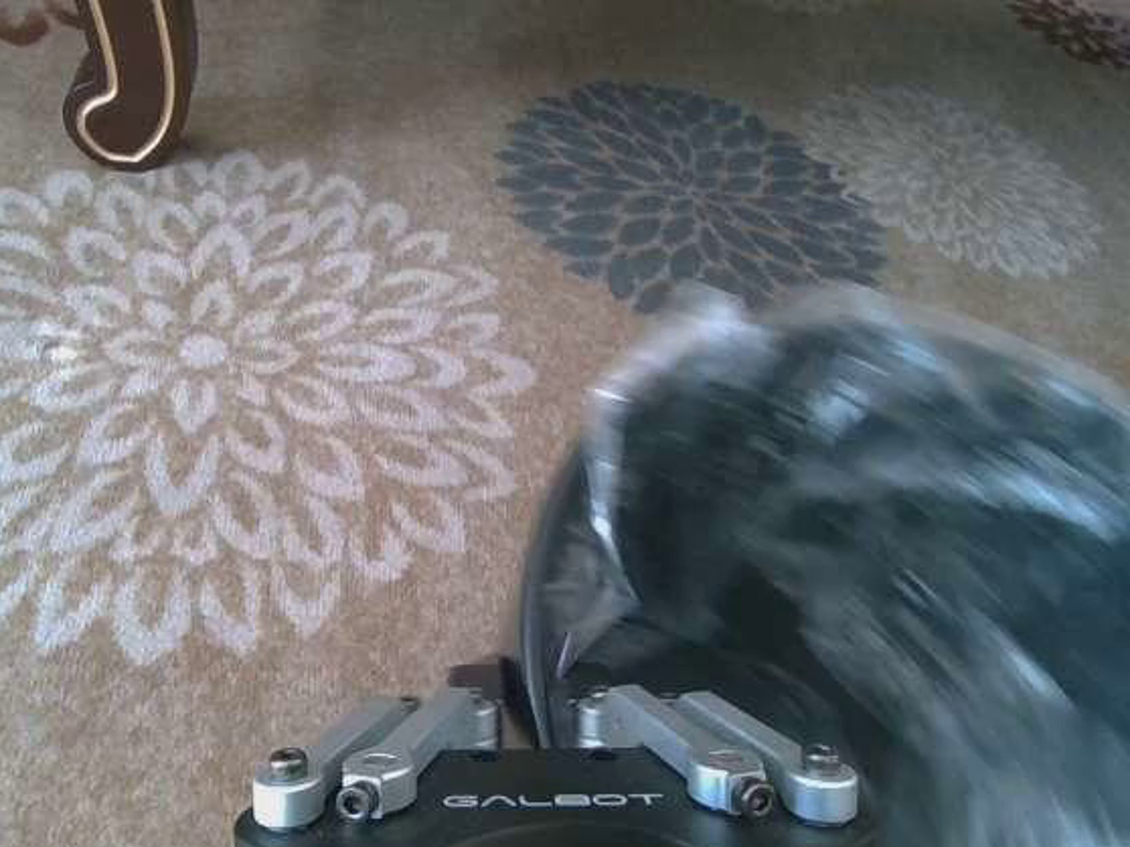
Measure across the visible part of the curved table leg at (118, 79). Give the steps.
Real size ≈ 8.5 cm
Opposite edges: (78, 74), (188, 88)
Apparent size = sqrt((188 - 78)^2 + (88 - 74)^2) = 111 px
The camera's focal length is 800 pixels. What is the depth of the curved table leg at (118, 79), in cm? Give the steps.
Depth = focal length * real size / apparent size = 800 * 8.5 / 111 = 61.3 cm
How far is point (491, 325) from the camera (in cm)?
60.5
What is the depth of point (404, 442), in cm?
53.0
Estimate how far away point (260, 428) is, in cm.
51.5
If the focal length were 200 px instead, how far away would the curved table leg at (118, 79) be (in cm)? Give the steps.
Depth = focal length * real size / apparent size = 200 * 8.5 / 111 = 15.3 cm
